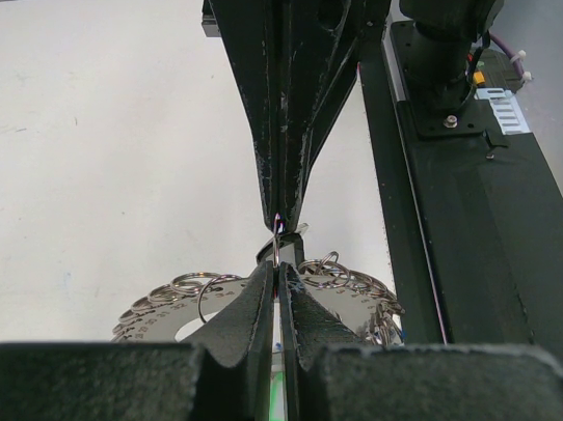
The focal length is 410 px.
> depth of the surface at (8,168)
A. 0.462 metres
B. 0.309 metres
A
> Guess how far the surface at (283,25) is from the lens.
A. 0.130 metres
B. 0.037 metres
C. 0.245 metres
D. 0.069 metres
A
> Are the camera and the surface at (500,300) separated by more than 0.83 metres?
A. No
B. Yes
A
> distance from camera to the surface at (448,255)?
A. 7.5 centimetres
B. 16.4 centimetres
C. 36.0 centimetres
C
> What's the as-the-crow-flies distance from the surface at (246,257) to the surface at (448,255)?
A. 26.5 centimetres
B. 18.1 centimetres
B
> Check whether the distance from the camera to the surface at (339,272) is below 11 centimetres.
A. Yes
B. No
B
